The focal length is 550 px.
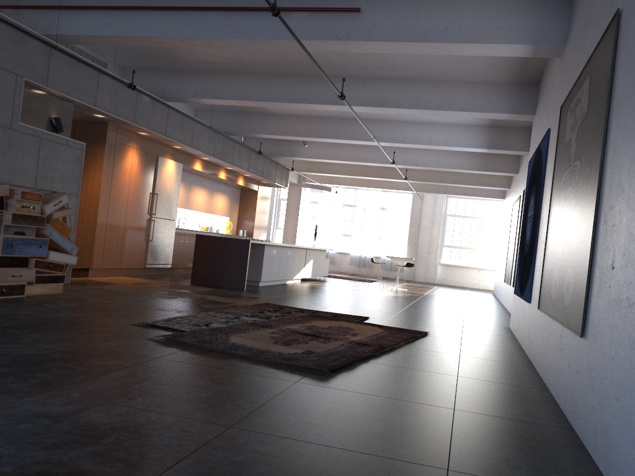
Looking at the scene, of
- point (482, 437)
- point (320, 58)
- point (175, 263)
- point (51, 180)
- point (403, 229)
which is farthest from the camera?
point (403, 229)

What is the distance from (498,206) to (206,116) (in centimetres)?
1388

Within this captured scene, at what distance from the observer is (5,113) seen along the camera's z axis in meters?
6.90

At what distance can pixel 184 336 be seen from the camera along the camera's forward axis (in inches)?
194

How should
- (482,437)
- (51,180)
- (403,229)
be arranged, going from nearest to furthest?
(482,437), (51,180), (403,229)

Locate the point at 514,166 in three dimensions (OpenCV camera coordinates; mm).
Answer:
(4563, -2201, 14450)

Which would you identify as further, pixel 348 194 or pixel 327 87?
pixel 348 194

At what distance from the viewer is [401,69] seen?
29.1 ft

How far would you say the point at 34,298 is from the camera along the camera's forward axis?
6.43 m

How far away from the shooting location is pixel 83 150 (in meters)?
8.31

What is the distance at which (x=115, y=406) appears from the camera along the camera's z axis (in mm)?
2925

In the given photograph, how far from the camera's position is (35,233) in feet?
22.3

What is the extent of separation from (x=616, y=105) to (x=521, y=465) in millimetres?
2186

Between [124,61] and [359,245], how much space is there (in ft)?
49.1

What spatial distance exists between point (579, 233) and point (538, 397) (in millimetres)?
1306

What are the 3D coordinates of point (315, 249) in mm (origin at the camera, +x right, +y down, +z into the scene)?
(-716, -15, 15389)

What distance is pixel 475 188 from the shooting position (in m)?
20.3

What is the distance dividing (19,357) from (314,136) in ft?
31.8

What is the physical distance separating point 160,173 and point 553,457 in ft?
32.6

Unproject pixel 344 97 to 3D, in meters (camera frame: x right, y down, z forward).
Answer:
(0.05, -2.31, 8.33)

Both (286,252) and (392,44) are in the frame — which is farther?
(286,252)

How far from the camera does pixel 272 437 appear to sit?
8.95 ft

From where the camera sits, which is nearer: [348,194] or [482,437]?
[482,437]
